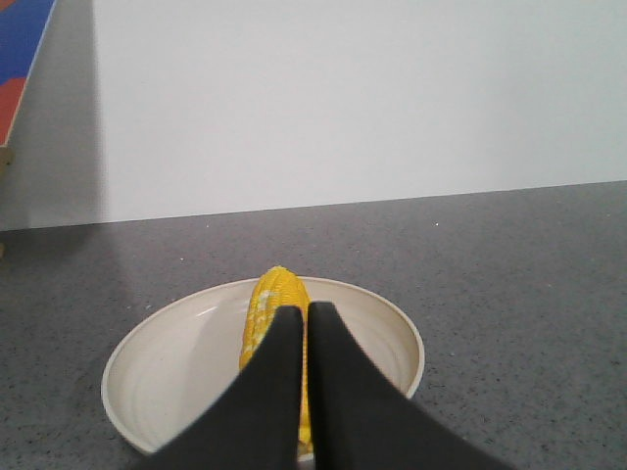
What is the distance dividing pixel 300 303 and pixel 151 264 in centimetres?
26.0

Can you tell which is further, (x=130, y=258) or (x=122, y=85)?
(x=122, y=85)

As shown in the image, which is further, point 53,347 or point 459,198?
point 459,198

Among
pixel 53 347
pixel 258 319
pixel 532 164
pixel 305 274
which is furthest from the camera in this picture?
pixel 532 164

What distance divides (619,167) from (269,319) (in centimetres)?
63.6

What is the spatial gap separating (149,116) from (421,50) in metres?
0.364

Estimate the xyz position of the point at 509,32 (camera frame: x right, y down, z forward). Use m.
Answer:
(0.268, -0.236, 0.629)

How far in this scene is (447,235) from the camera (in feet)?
1.748

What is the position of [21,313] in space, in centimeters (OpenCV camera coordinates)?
(-25.2, 8.9, 43.6)

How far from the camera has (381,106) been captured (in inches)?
25.52

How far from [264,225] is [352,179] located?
148 millimetres

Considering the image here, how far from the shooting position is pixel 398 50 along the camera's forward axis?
628 mm

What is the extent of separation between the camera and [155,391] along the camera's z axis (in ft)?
0.956

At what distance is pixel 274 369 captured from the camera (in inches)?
3.27

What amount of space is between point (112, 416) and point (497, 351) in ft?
0.797

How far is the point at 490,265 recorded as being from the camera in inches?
17.66

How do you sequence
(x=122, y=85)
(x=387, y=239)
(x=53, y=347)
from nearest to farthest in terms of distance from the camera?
(x=53, y=347)
(x=387, y=239)
(x=122, y=85)

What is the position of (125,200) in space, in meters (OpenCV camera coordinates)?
(-0.242, -0.020, 0.665)

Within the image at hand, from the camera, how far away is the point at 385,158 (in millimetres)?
669

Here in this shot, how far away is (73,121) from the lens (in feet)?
2.066

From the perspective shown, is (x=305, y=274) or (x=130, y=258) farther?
(x=130, y=258)

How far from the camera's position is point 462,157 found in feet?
2.213

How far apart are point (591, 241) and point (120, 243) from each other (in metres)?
0.521
